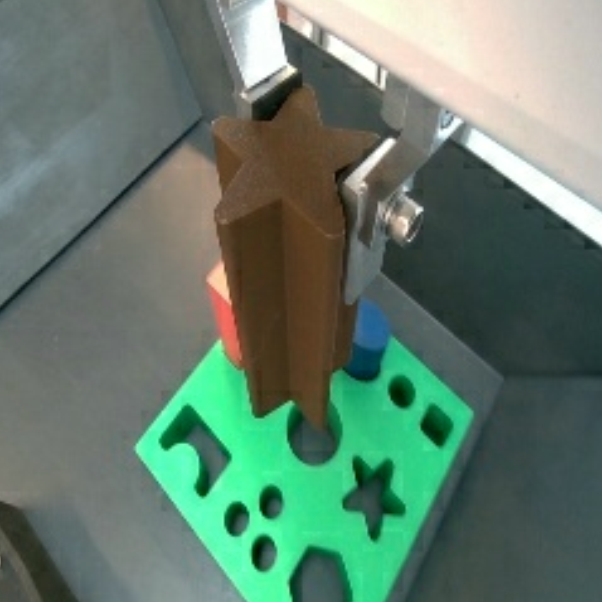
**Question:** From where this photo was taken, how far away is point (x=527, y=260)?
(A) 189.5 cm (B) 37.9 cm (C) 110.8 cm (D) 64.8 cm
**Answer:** (B) 37.9 cm

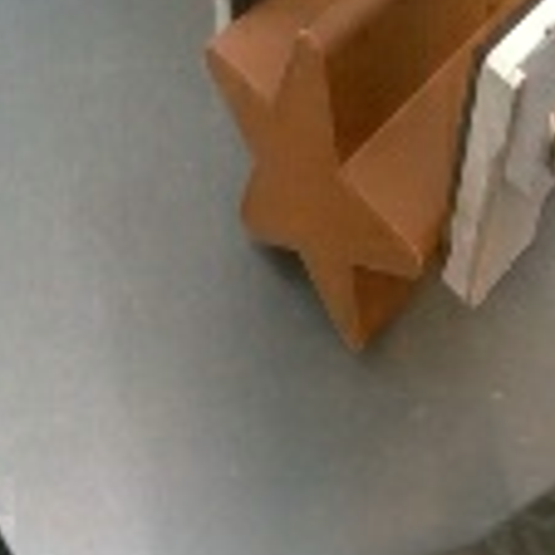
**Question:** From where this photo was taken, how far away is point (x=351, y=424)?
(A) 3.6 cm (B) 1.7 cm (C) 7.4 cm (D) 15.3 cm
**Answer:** (D) 15.3 cm

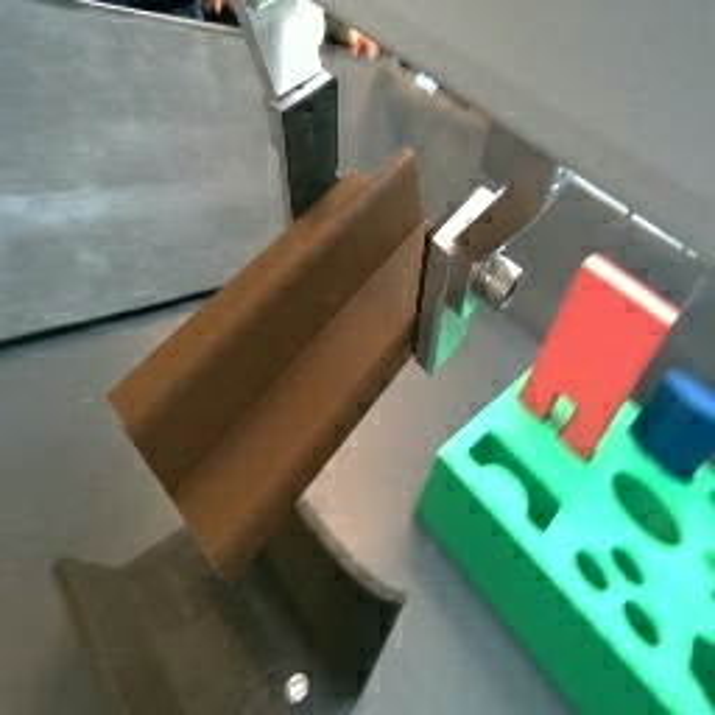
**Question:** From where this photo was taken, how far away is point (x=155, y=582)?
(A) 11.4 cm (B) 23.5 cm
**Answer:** (B) 23.5 cm

